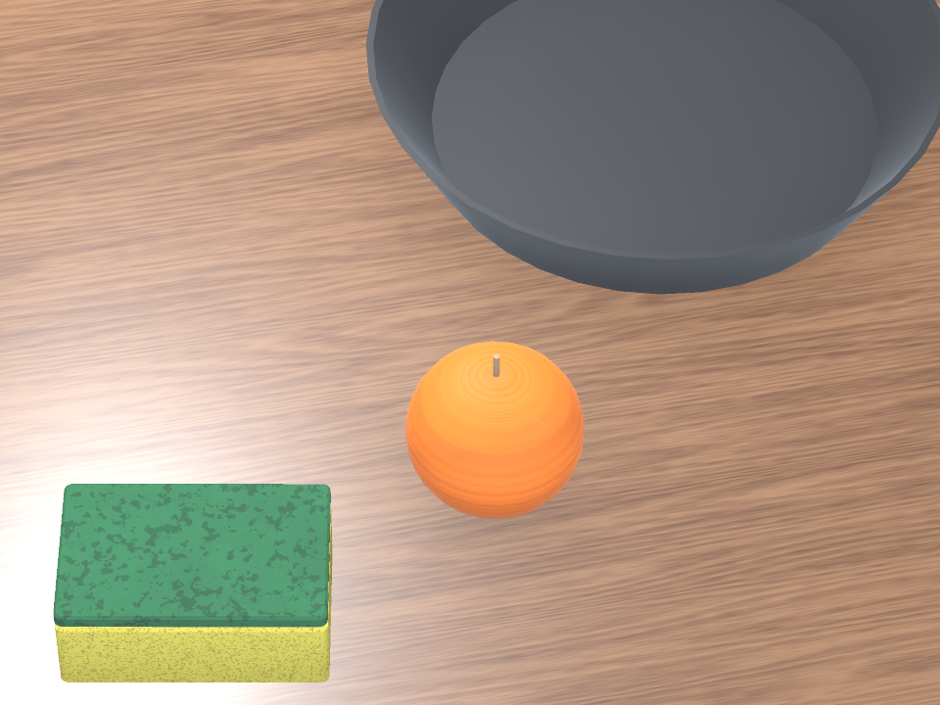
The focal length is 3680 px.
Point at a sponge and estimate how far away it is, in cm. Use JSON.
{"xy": [194, 583], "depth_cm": 131.9}
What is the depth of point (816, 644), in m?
1.353
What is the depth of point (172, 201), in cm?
150.5
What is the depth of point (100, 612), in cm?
131.0
